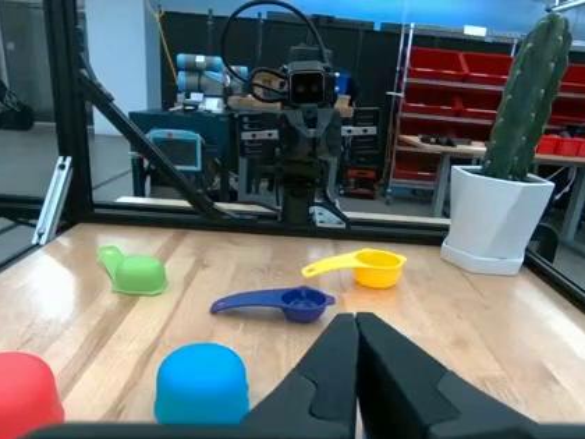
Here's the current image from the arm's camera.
### Would it be wrong to deny that the light blue cup at (202, 381) is to the left of the blue measuring cup at (301, 301), from the camera's perspective?
1) no
2) yes
2

### If you traced a finger across the picture starting from its left side, would it hit the light blue cup at (202, 381) after the blue measuring cup at (301, 301)?
1) yes
2) no
2

### Using top-left origin pixel coordinates, which of the light blue cup at (202, 381) or the blue measuring cup at (301, 301) has the maximum vertical coordinate?
1) the light blue cup
2) the blue measuring cup
1

